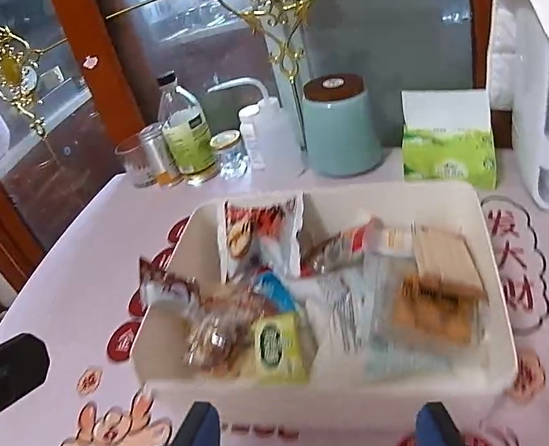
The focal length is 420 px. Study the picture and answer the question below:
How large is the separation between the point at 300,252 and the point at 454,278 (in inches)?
6.26

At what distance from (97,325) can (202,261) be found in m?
0.177

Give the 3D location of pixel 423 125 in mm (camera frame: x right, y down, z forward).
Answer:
(200, -141, 546)

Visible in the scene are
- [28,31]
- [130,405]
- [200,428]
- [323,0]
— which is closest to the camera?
[200,428]

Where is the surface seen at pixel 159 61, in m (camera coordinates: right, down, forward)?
(-0.207, -0.294, 0.696)

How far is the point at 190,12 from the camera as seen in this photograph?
0.624m

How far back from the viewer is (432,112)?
0.542 metres

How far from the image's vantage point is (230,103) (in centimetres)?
71.6

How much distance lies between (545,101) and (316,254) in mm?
306

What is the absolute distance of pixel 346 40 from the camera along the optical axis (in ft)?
1.977

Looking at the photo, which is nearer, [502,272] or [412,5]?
[502,272]

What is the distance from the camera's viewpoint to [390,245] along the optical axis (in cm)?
42.9

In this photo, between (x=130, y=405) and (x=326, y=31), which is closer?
(x=130, y=405)

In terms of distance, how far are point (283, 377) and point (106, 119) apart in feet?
2.140

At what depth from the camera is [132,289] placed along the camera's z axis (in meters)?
0.543

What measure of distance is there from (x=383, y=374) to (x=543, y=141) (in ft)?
1.036

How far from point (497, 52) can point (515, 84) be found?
0.050 m

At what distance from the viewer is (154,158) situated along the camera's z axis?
0.712 m

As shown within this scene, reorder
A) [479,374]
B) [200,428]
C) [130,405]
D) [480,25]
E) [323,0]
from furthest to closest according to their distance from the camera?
1. [323,0]
2. [480,25]
3. [130,405]
4. [479,374]
5. [200,428]

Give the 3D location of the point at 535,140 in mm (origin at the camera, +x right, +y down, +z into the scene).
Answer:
(296, -109, 415)

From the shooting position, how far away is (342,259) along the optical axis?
423 mm

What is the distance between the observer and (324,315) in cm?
37.9

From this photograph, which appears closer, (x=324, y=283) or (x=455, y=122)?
(x=324, y=283)
